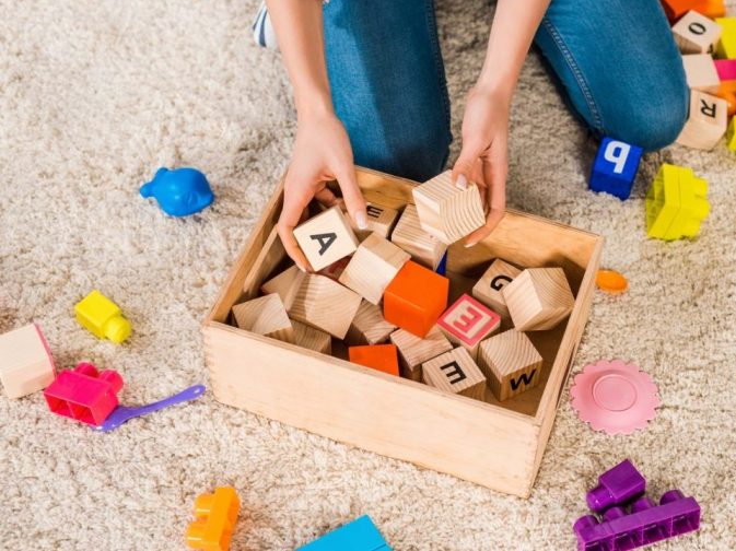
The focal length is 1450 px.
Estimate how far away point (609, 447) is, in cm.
136.3
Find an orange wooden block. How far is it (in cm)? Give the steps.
Location: (415, 299)
Edges: (402, 328), (428, 269)
Span in the image = sqrt((428 - 402)^2 + (328 - 269)^2) = 64 px
Physical span ≈ 5.9 cm
Depth = focal length * physical span / span in the image = 1450 * 5.9 / 64 = 133.7 cm
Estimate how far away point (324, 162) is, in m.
1.319
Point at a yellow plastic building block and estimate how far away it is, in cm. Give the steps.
Location: (676, 203)
Edges: (668, 239), (684, 167)
Span in the image = sqrt((684 - 668)^2 + (239 - 167)^2) = 74 px
Physical span ≈ 7.6 cm
Depth = focal length * physical span / span in the image = 1450 * 7.6 / 74 = 148.9 cm
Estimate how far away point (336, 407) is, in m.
1.302
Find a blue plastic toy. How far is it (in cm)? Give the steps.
Location: (179, 190)
Edges: (142, 186), (212, 195)
Span in the image = sqrt((212 - 142)^2 + (195 - 186)^2) = 71 px
Physical span ≈ 7.1 cm
Depth = focal length * physical span / span in the image = 1450 * 7.1 / 71 = 145.0 cm
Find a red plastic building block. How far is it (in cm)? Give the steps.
Location: (84, 394)
Edges: (45, 398), (120, 389)
Span in the image = sqrt((120 - 45)^2 + (398 - 389)^2) = 76 px
Physical span ≈ 7.0 cm
Depth = focal length * physical span / span in the image = 1450 * 7.0 / 76 = 133.6 cm
